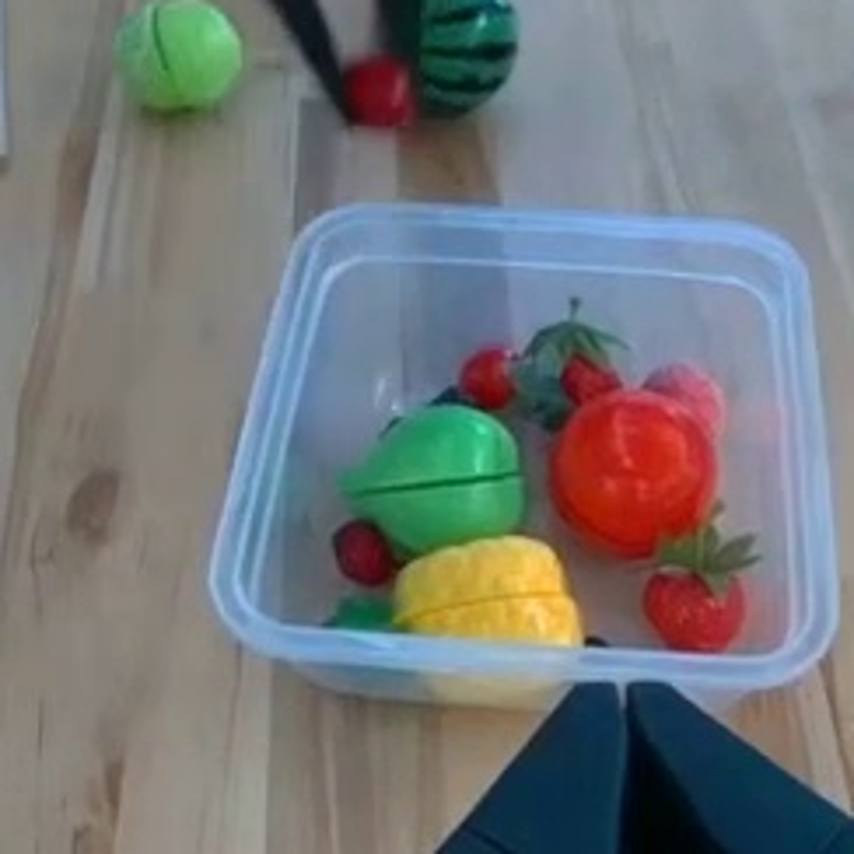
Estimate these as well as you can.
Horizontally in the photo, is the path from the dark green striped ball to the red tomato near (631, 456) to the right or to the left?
Right.
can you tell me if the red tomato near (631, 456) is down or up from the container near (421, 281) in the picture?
Down.
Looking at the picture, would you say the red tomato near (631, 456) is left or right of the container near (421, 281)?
Right.
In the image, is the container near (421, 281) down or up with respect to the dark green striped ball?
Down.
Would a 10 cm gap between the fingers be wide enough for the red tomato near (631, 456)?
Yes.
